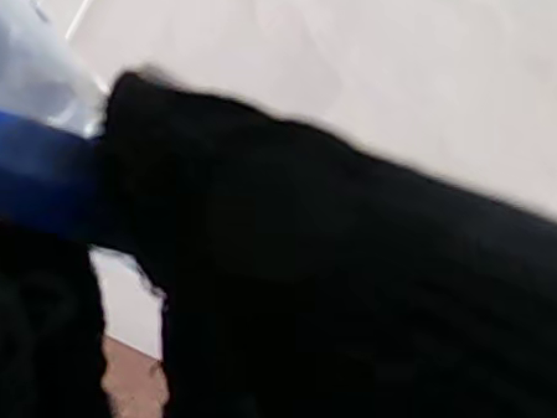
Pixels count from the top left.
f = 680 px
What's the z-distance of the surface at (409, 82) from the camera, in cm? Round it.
It's about 63 centimetres away.
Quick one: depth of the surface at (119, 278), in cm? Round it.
45 centimetres or so.
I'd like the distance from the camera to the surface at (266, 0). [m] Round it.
0.59 metres or so.
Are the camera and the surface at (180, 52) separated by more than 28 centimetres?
yep
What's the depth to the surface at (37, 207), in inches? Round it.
4 inches, roughly.
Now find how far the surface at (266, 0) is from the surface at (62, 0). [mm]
Roughly 177 millimetres in a straight line.
